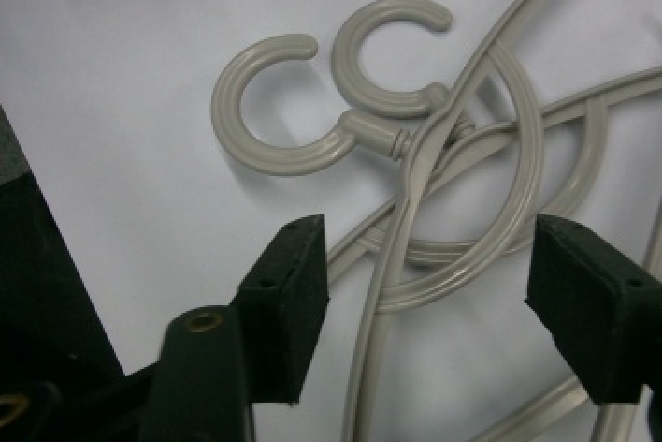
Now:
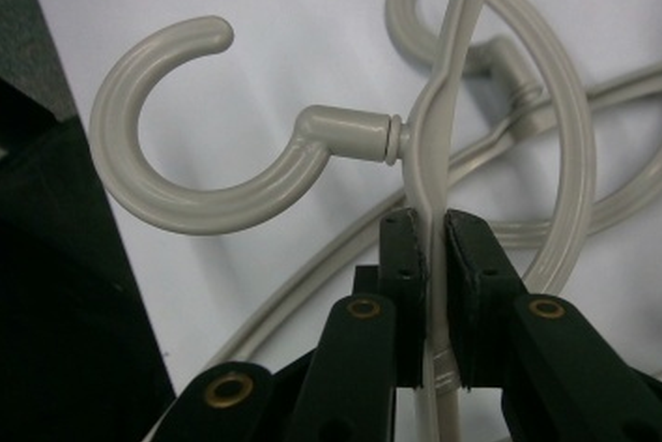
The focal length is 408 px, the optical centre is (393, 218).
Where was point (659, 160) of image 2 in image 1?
[575, 176]
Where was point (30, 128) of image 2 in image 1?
out of view
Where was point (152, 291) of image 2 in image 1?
[127, 346]
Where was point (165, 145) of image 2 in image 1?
[131, 202]
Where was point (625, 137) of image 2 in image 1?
[547, 160]
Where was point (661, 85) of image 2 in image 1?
[568, 115]
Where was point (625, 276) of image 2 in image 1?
hidden
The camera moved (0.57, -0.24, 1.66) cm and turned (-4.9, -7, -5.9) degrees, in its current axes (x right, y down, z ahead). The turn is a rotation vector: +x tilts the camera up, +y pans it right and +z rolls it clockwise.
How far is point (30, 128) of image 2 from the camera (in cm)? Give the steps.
Same point in image 1: out of view, so can't triangulate
Depth by eye ~ 35.4 cm
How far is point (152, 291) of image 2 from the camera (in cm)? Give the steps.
Same point in image 1: (127, 346)
Lens distortion: small
Without the rotation = (127, 346) rotated by (4.9, 7, 5.9) degrees = (189, 278)
Shift in x = 189 - 152 = 37 px
Pixels from centre = 189 - 393 = -204 px
Depth = (focal length * move right - pixels from centre * move ahead) / shift = (408 * 0.57 - (-204) * 1.66) / 37 = (232.56 - (-338.64)) / 37 = 571.2 / 37 = 15.4 cm
